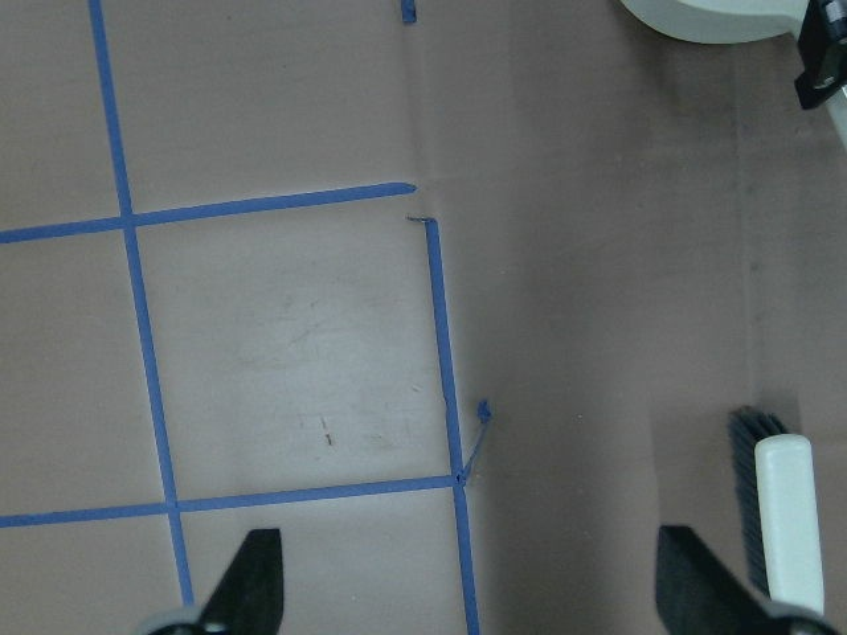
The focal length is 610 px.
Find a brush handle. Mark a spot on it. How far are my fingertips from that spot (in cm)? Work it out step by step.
Where the fingertips would meet: at (474, 540), depth ≈ 16.0 cm
Brush handle: at (784, 455), depth ≈ 43.3 cm
Forward = object depth - fingertip depth = 43.3 - 16.0 = 27.3 cm
Right of the fingertips ≈ 24.0 cm
Down from the fingertips ≈ 3.9 cm
Distance = √(forward² + right² + down²) = √(27.3² + 24.0² + 3.9²) = 36.6 cm
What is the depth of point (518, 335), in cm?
48.9
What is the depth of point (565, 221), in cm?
47.8
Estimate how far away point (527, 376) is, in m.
0.492
